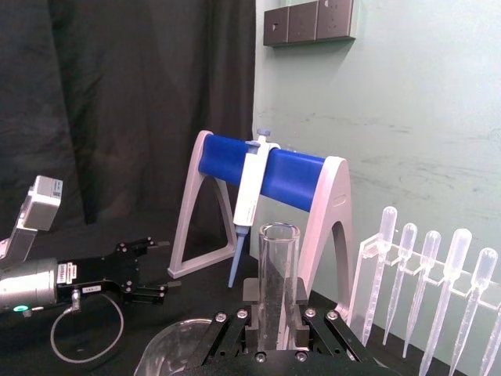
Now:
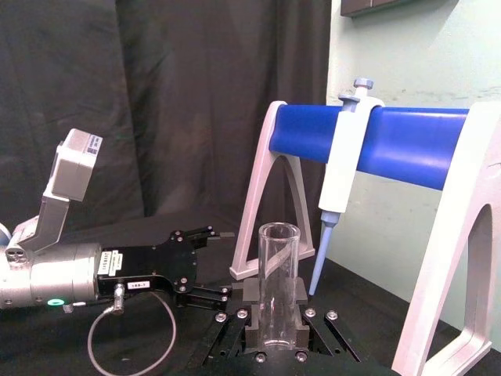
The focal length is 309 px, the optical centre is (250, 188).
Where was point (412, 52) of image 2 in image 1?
[318, 84]
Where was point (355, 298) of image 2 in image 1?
hidden
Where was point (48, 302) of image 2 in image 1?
[14, 309]
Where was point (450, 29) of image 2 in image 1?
[344, 70]
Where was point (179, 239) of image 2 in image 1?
[124, 249]
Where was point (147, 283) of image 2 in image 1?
[99, 287]
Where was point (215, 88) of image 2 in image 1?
[152, 105]
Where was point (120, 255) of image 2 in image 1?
[75, 266]
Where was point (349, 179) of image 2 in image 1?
[254, 202]
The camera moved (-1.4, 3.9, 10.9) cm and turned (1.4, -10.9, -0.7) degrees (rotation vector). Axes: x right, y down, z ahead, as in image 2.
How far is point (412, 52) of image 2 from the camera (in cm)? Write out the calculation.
Same point in image 1: (318, 84)
Lens distortion: small
Without the rotation = (318, 84) rotated by (-1.4, 10.9, 0.7) degrees = (384, 87)
Shift in y = 87 - 52 = 35 px
Pixels from centre = 87 - 188 = -101 px
Depth = (focal length * move down - pixels from centre * move ahead) / shift = (309 * 3.9 - (-101) * 10.9) / 35 = (1205.1 - (-1100.9)) / 35 = 2306 / 35 = 65.9 cm
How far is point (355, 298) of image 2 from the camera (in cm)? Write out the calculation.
Same point in image 1: hidden, so can't triangulate
Depth by eye: about 46.1 cm
